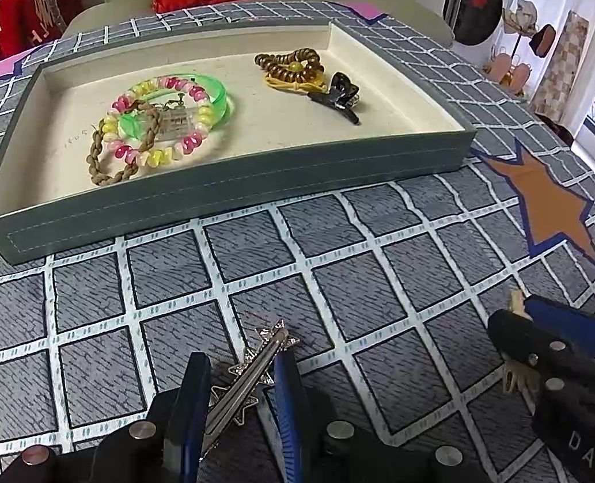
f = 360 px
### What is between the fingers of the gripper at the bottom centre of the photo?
A silver hair clip with star shapes on it is between the gripper's fingers.

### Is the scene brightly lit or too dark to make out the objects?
The scene is well lit, and the objects are easy to make out.

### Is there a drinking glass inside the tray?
No, there isn't.

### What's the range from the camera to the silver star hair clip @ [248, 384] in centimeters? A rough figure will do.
12 cm from the camera.

